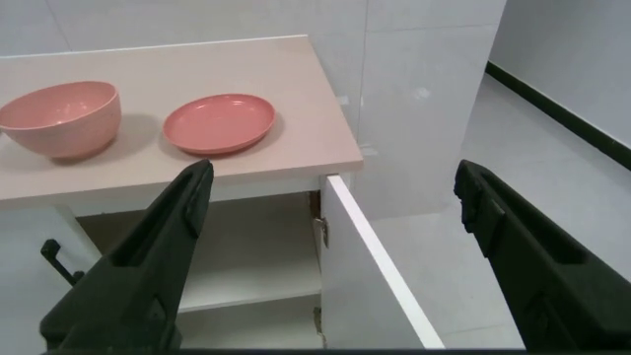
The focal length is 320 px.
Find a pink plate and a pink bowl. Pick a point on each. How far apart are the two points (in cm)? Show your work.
Pink plate: pixel (222, 122), depth: about 52.3 cm
Pink bowl: pixel (62, 105), depth: about 49.6 cm
Offset across the image: about 24.3 cm
Depth offset = 52.3 - 49.6 = 2.7 cm
Distance = sqrt(offset across the image^2 + depth offset^2) = sqrt(24.3^2 + 2.7^2) = 24.4 cm
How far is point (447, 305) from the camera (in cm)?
104.2
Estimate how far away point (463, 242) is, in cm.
120.5
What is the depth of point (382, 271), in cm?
33.2
